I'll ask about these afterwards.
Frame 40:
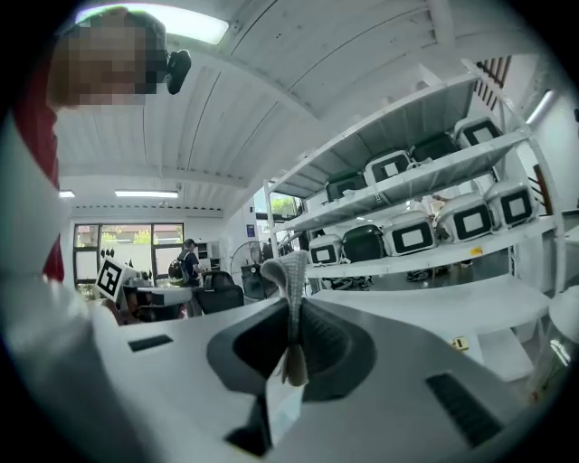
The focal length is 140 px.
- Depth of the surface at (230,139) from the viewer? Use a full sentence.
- The depth of the surface at (230,139) is 1.69 m.
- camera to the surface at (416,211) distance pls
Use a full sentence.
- The image puts the surface at (416,211) at a depth of 0.67 m.
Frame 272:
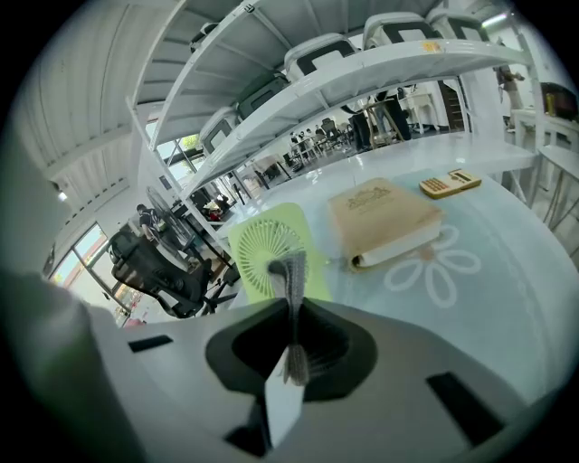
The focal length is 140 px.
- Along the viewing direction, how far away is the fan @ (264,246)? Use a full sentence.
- Looking through the camera, the fan @ (264,246) is about 0.18 m away.
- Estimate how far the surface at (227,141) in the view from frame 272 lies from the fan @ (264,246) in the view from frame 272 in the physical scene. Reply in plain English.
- Straight-line distance, the fan @ (264,246) in the view from frame 272 to the surface at (227,141) in the view from frame 272: 0.51 m.
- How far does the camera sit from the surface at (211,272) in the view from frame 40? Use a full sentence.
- The surface at (211,272) in the view from frame 40 has a depth from the camera of 1.03 m.
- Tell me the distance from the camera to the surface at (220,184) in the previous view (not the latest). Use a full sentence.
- Along the camera's viewing axis, the surface at (220,184) in the previous view (not the latest) is 2.42 m out.
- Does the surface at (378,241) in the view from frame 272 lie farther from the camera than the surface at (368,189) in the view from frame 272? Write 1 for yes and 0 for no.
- 0
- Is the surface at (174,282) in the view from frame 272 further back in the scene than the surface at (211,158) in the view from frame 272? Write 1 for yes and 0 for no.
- 1
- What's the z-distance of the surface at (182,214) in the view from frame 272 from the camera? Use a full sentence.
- The camera sees the surface at (182,214) in the view from frame 272 at a depth of 1.19 m.
